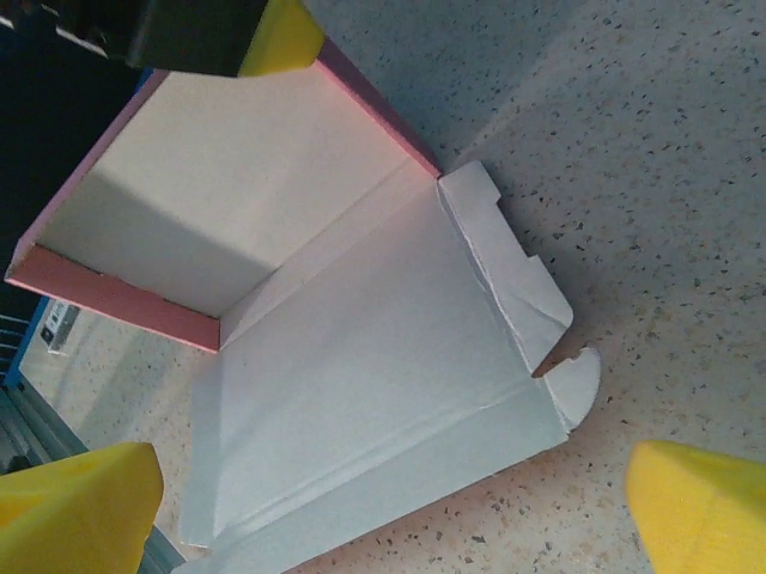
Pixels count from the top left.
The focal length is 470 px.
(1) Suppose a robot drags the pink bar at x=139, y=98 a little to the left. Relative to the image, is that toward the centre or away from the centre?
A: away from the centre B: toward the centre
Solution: A: away from the centre
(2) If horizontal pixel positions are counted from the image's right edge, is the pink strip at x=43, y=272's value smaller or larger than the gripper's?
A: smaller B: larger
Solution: B: larger
